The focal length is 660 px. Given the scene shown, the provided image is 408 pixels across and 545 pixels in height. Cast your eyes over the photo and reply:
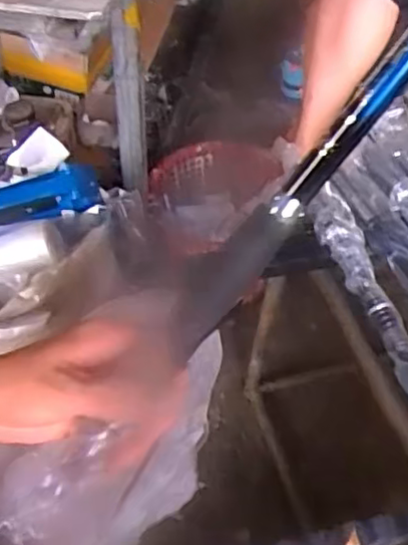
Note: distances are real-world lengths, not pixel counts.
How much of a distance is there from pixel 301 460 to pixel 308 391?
124 millimetres

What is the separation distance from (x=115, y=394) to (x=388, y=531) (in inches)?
14.31

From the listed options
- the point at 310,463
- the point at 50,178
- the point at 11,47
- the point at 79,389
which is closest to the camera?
the point at 79,389

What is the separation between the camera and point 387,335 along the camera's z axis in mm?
711

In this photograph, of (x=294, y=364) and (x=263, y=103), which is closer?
(x=294, y=364)

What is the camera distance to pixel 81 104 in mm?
1471

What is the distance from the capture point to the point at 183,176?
1.327 meters

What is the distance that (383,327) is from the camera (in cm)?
72.0

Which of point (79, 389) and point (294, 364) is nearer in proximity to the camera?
point (79, 389)

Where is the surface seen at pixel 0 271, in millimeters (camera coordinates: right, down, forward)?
(-277, -1, 880)

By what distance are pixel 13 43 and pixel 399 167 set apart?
96.0 cm

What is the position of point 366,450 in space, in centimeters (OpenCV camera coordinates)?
(29.1, 31.9, 121.5)

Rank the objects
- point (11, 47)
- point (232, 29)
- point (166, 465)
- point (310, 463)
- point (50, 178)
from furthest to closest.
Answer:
point (232, 29) > point (11, 47) > point (310, 463) > point (50, 178) > point (166, 465)

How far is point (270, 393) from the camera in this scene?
4.085 feet

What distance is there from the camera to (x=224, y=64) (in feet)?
5.623

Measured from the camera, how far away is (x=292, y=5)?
1.582 m

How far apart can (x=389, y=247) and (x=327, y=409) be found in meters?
0.539

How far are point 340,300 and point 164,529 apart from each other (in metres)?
0.559

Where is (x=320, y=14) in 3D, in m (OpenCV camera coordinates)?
(0.206, -0.457, 1.158)

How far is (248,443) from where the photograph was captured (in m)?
1.237

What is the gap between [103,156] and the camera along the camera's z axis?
1.424 m

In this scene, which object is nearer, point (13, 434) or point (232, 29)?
point (13, 434)

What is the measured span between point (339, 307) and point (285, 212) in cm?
50.2
